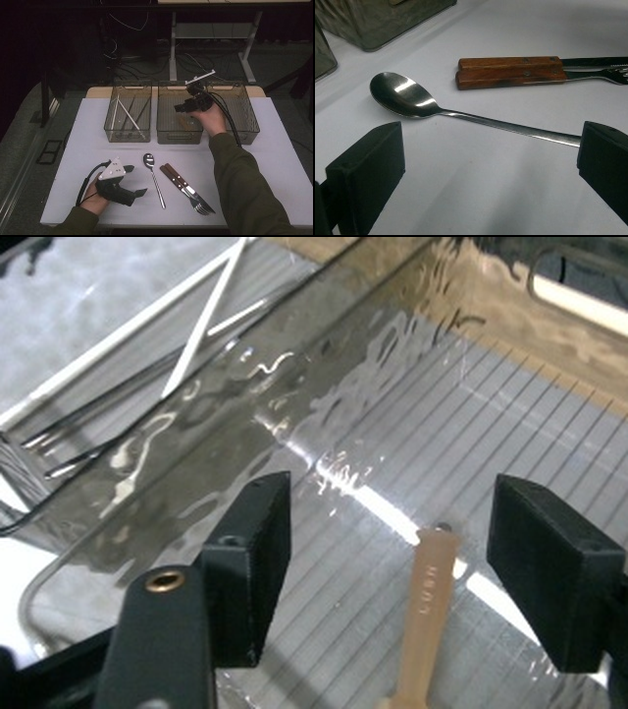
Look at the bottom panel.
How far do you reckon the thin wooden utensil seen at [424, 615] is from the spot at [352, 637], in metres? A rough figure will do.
0.03 metres
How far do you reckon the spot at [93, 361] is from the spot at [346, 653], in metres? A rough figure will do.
0.25 metres
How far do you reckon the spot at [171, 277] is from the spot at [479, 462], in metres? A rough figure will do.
0.25 metres
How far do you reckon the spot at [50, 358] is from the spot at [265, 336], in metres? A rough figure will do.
0.17 metres
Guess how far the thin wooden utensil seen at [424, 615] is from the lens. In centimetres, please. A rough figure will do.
18 centimetres
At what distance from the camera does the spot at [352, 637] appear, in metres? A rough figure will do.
0.19 metres
